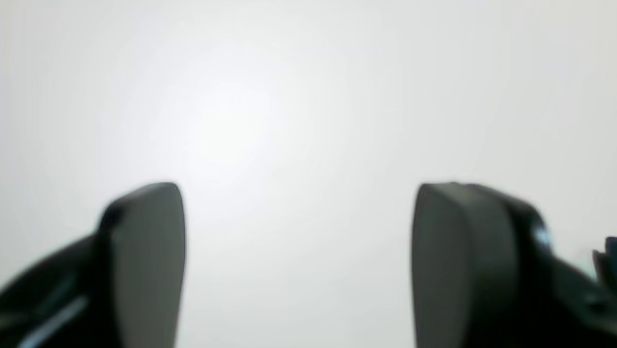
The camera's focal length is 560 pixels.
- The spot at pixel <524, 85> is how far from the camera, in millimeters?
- Around 259mm.
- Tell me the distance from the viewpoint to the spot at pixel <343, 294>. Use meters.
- The spot at pixel <343, 294> sits about 0.176m away.
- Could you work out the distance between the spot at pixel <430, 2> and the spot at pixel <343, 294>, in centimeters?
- The distance is about 14.2cm.
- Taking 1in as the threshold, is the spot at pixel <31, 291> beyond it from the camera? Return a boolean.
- True
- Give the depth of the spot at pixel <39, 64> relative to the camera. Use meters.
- Its depth is about 0.168m.
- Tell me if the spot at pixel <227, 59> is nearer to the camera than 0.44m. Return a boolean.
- True
